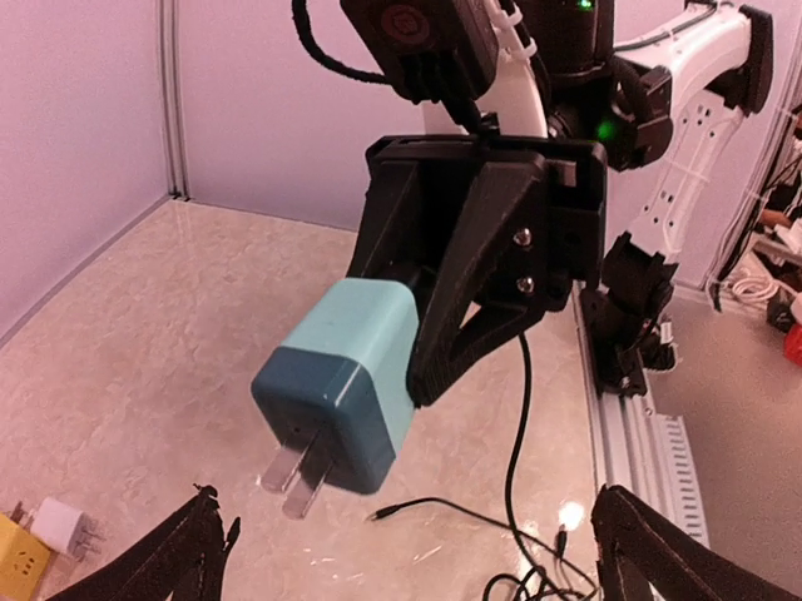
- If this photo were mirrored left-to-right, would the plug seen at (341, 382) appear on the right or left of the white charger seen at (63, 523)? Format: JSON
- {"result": "left"}
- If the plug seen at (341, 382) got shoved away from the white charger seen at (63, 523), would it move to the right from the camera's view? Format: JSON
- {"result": "yes"}
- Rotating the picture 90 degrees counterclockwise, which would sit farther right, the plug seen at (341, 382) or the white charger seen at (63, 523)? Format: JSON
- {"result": "the white charger"}
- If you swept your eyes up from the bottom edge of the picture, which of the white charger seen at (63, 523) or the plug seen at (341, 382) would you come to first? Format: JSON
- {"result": "the white charger"}
